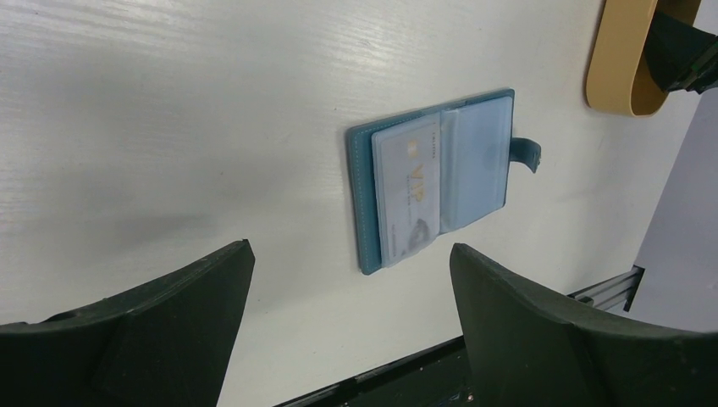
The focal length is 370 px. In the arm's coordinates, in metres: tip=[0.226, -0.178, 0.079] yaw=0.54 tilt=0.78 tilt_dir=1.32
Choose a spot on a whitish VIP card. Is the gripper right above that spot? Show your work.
Whitish VIP card: pixel (407, 144)
Going straight down, the gripper lands at: (279, 196)
Offset right in the picture ~ 0.085 m
Offset up in the picture ~ 0.021 m
Picture right, in the arm's axes = (cos(yaw), sin(yaw)) = (cos(0.54), sin(0.54)) = (0.858, 0.514)
Picture up, in the arm's axes = (-sin(yaw), cos(yaw)) = (-0.514, 0.858)
Move = offset right * picture right + offset up * picture up = 0.085 * (0.858, 0.514) + 0.021 * (-0.514, 0.858) = (0.062, 0.062) m
New position = tip + move = (0.226, -0.178) + (0.062, 0.062) = (0.288, -0.116) m
Length of the move = sqrt(0.062**2 + 0.062**2) = 0.088 m
Lined up (within 0.02 m)? 0.088 >= 0.02, so no
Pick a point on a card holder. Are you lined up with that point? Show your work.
Card holder: pixel (479, 147)
Going straight down, the gripper lands at: (279, 196)
Offset right in the picture ~ 0.159 m
Offset up in the picture ~ 0.009 m
Picture right, in the arm's axes = (cos(yaw), sin(yaw)) = (cos(0.54), sin(0.54)) = (0.858, 0.514)
Picture up, in the arm's axes = (-sin(yaw), cos(yaw)) = (-0.514, 0.858)
Move = offset right * picture right + offset up * picture up = 0.159 * (0.858, 0.514) + 0.009 * (-0.514, 0.858) = (0.132, 0.089) m
New position = tip + move = (0.226, -0.178) + (0.132, 0.089) = (0.358, -0.089) m
Length of the move = sqrt(0.132**2 + 0.089**2) = 0.159 m
Lined up (within 0.02 m)? 0.159 >= 0.02, so no
